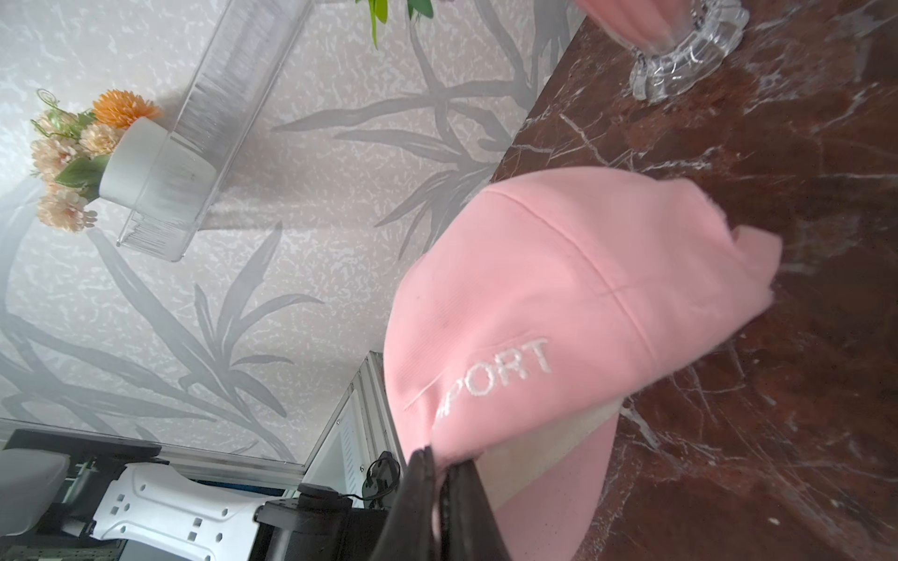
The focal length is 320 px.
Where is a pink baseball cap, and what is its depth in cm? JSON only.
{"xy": [587, 277], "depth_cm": 9.5}
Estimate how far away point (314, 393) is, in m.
0.632
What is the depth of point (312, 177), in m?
0.495
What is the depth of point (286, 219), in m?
0.504
